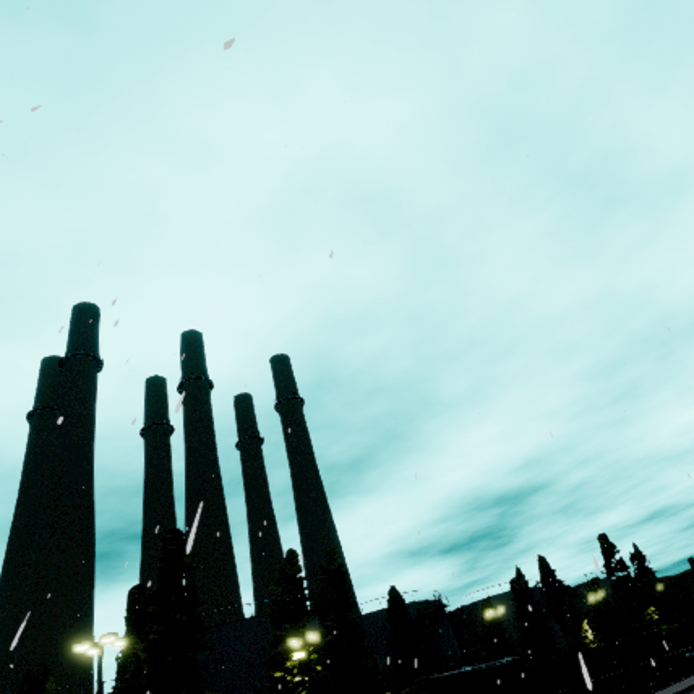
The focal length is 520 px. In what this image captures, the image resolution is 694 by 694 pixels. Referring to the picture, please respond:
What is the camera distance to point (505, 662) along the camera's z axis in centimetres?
4067

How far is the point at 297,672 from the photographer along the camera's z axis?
40034mm

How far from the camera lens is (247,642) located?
45.0 m

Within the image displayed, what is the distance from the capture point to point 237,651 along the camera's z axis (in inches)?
1748

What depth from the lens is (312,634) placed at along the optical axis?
39532 mm

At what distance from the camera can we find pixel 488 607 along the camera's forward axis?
63.6 meters
